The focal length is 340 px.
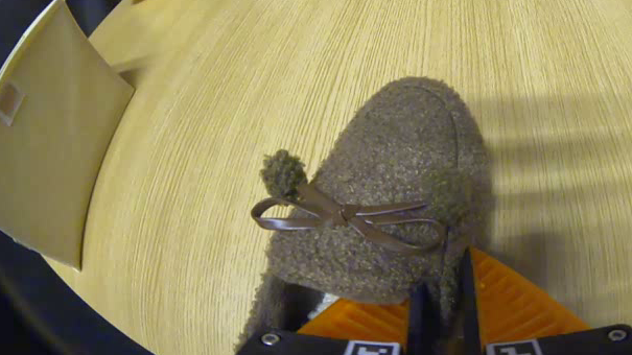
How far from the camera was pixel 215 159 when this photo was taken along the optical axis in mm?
284

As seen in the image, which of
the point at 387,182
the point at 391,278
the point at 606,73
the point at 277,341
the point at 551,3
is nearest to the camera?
the point at 277,341

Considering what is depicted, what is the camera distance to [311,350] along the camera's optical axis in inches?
3.32

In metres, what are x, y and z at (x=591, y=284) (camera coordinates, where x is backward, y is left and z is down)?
(-0.137, -0.140, 0.079)

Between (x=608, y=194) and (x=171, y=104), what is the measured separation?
15.67 inches

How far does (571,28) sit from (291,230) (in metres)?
0.28

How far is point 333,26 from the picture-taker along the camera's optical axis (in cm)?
30.2

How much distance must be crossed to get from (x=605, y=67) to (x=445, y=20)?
0.490 ft

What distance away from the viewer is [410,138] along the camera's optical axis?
15.2 centimetres

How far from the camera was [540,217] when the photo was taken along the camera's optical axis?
0.543 ft

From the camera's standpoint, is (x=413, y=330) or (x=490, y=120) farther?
(x=490, y=120)

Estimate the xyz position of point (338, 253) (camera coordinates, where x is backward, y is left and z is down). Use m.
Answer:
(-0.130, -0.007, 0.033)

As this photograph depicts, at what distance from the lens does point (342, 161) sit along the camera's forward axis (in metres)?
0.16

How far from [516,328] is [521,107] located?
180 mm

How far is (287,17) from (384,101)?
0.24 metres

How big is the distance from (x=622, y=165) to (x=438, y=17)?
0.705 feet

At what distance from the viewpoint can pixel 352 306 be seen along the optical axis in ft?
0.38

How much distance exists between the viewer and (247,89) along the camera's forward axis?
0.31 metres

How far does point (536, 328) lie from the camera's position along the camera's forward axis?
0.08 m

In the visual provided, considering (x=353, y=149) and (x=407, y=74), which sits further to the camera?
(x=407, y=74)

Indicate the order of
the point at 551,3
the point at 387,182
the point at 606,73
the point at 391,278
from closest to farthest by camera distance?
1. the point at 391,278
2. the point at 387,182
3. the point at 606,73
4. the point at 551,3

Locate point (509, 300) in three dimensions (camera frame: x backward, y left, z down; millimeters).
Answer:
(-98, -60, 52)

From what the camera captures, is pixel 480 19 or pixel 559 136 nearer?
pixel 559 136
